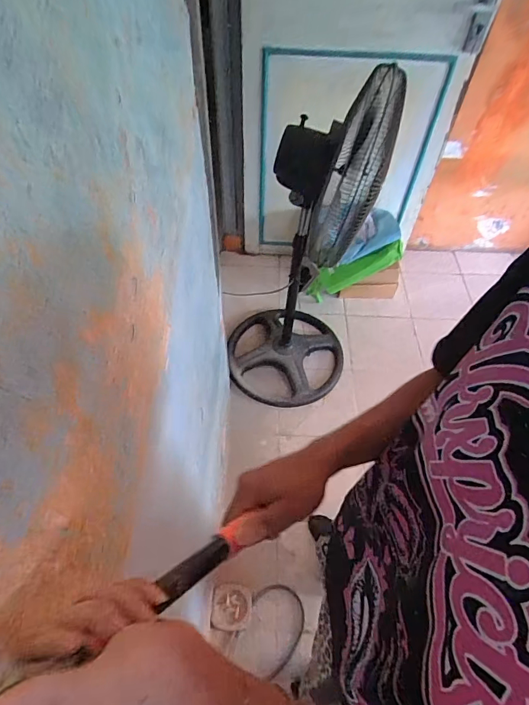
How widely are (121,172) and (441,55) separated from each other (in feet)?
4.950

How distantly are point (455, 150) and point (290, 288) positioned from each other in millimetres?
949

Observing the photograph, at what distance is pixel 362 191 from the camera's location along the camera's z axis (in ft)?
4.082

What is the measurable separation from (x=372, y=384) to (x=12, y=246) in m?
1.567

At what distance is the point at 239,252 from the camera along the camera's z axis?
2112 millimetres

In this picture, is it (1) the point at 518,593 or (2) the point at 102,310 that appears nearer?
(1) the point at 518,593

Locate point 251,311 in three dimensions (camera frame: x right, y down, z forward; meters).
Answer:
(-0.059, -0.180, 1.855)

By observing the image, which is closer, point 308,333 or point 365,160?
point 365,160

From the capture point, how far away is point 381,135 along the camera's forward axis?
1.084m

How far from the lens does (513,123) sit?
5.487 feet

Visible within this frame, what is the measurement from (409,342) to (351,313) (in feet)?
0.936

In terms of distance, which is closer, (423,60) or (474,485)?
(474,485)

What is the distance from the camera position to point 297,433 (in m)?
1.539

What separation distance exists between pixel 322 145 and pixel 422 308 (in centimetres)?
103.2

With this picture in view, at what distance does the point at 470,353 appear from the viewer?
12.62 inches

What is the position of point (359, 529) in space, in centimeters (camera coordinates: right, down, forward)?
(10.5, 19.6, 46.3)

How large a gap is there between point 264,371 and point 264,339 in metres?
0.156

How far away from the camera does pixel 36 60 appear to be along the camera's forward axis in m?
0.230

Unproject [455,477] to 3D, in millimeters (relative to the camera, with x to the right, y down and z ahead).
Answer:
(127, 83, 278)

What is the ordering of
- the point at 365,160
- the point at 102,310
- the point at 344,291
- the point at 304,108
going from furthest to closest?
the point at 344,291, the point at 304,108, the point at 365,160, the point at 102,310

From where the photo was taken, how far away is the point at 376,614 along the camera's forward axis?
37.7cm

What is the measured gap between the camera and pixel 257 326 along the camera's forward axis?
1.815 m

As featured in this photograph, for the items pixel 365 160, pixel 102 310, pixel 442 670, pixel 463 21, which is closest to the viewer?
pixel 442 670
